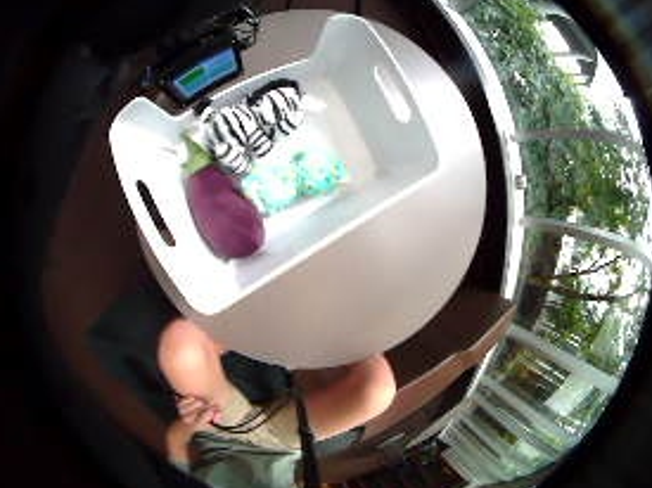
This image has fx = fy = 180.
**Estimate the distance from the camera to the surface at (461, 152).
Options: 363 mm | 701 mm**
363 mm

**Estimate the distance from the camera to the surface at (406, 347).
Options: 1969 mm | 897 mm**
897 mm

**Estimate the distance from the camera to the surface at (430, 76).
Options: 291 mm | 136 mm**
291 mm

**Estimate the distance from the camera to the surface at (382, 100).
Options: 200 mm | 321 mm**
200 mm

